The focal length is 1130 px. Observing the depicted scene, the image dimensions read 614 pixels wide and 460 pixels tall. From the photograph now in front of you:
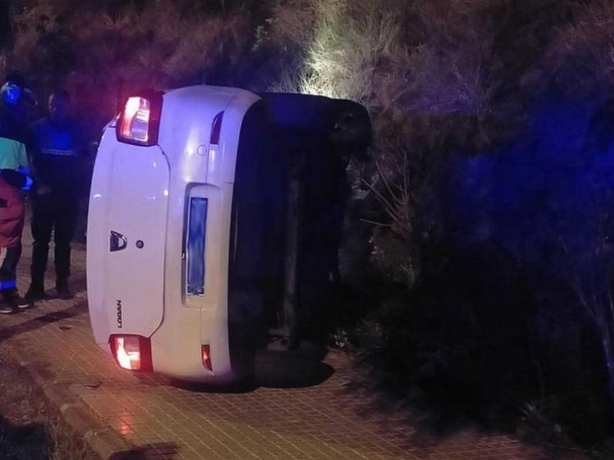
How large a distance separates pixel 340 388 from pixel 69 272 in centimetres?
363

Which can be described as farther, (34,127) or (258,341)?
(34,127)

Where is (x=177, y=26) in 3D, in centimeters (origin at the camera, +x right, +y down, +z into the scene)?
(-197, -311, 1724)

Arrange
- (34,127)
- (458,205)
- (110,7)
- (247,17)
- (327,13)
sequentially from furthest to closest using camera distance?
(110,7) > (247,17) > (327,13) > (34,127) > (458,205)

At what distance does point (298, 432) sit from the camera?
6.18 m

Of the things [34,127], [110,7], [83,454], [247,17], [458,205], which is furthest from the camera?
[110,7]

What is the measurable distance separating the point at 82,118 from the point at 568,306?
7249 mm

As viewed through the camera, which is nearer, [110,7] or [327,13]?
[327,13]

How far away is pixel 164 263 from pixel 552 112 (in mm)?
2307

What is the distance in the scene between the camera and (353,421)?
252 inches

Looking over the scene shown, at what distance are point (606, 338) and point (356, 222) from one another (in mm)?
2748

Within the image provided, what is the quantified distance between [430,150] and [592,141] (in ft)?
6.49

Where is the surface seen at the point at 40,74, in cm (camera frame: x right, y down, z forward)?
(-390, -227, 1648)

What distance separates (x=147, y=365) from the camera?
6.30 meters

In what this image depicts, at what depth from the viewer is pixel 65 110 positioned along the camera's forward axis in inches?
349

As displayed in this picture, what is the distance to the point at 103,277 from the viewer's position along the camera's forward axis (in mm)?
6235

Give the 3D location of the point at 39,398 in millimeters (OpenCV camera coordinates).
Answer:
(-1589, 1000, 6689)

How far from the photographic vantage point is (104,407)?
645cm

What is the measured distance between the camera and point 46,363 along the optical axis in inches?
290

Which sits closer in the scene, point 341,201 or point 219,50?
point 341,201

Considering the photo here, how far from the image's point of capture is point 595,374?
623 centimetres

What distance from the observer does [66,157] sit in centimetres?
896

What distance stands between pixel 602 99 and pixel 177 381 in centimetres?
297
